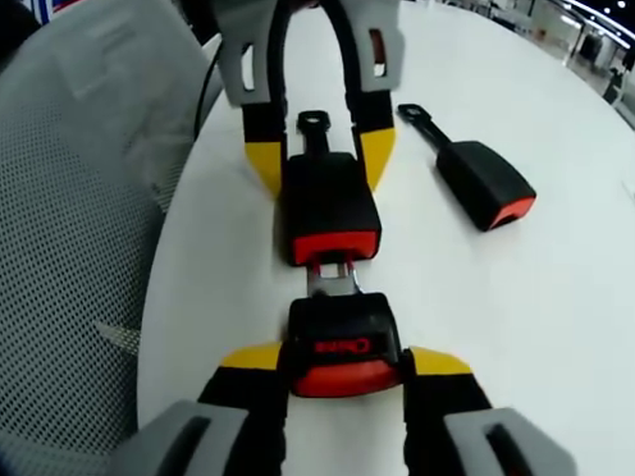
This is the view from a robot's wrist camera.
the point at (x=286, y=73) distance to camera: 296 millimeters.
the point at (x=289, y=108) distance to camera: 246 millimeters.
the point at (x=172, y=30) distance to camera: 207 millimeters.
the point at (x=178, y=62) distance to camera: 225 millimeters.
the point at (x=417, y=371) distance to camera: 82 millimeters.
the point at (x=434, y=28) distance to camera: 504 millimeters.
